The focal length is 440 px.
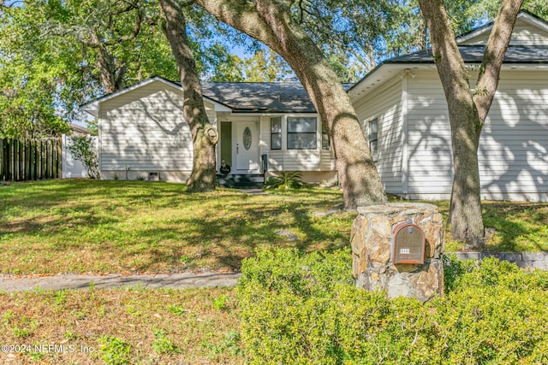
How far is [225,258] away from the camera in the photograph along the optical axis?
648cm

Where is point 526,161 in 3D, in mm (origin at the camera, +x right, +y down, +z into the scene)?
(7024, -596, 12320)

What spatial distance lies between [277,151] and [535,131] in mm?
9729

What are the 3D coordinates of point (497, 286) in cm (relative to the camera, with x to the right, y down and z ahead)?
(174, 81, 345)

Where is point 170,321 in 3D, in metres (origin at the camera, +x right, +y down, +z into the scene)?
(-0.92, 1.24, 3.93)

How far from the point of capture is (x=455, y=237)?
686 centimetres

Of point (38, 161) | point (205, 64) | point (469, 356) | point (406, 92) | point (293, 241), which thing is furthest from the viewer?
point (205, 64)

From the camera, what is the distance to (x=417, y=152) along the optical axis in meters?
12.3

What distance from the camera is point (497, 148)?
12.3 m

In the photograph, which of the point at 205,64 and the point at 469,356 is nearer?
the point at 469,356

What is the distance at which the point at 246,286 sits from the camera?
358 cm

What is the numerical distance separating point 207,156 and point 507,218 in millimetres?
7710

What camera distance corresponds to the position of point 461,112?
6855mm

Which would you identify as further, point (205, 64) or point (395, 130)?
point (205, 64)

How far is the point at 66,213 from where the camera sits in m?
8.97

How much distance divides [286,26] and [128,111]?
40.6 ft

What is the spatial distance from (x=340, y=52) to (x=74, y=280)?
46.5ft

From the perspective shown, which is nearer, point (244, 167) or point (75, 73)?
point (244, 167)

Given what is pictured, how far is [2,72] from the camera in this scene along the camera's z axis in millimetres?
23328

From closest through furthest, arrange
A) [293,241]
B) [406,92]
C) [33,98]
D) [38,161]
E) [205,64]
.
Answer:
[293,241] < [406,92] < [38,161] < [33,98] < [205,64]

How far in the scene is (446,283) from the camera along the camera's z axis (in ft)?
12.9

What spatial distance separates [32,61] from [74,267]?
18.0 metres

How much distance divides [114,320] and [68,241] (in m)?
3.58
